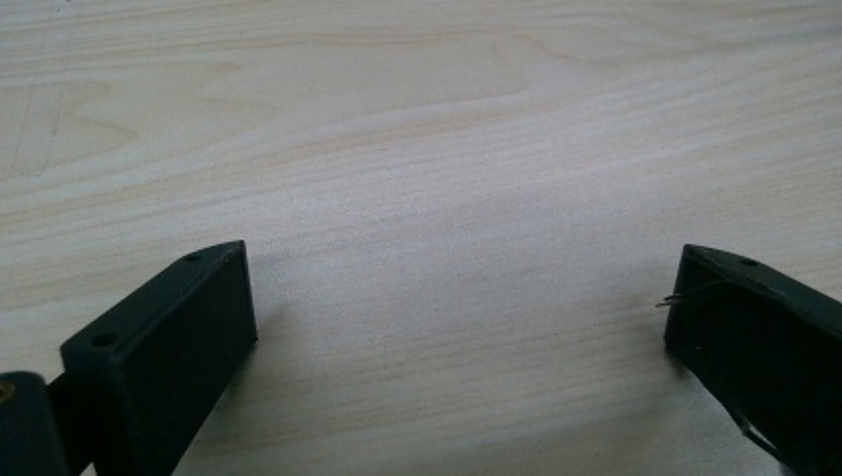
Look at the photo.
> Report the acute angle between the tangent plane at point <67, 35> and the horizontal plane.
0°
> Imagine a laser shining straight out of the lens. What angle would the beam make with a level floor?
66°
